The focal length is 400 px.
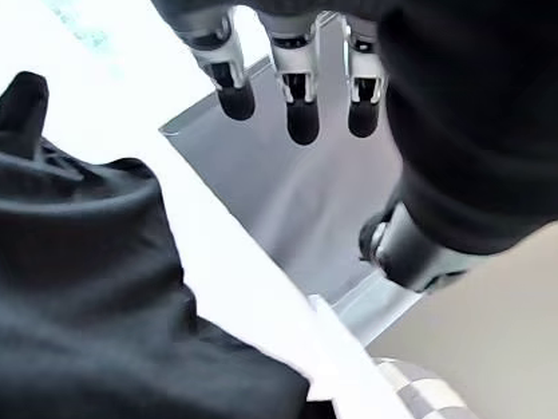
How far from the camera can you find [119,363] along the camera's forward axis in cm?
11.8

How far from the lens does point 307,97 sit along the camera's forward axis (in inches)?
8.28

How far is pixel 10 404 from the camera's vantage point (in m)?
0.093

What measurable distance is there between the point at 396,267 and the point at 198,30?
11.1 centimetres

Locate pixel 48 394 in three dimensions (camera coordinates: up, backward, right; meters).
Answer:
(-0.039, -0.097, -0.047)

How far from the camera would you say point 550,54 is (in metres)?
0.050

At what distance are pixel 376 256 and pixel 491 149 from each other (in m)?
0.112

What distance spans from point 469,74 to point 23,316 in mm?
128

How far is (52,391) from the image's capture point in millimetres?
98

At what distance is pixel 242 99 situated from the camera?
202mm

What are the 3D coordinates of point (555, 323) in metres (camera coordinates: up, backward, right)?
(-0.292, -0.937, 0.700)

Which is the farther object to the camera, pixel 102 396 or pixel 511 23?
pixel 102 396

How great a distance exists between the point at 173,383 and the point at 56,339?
34mm

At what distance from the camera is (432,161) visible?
8.2 centimetres

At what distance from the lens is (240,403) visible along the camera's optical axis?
13.3 centimetres

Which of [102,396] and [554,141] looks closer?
[554,141]

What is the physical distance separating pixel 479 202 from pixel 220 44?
0.405ft

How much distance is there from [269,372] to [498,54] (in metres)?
0.134

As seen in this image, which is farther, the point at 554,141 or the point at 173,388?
the point at 173,388

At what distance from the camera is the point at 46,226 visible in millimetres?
156

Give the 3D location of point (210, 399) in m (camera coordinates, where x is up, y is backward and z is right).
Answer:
(-0.057, -0.130, -0.019)
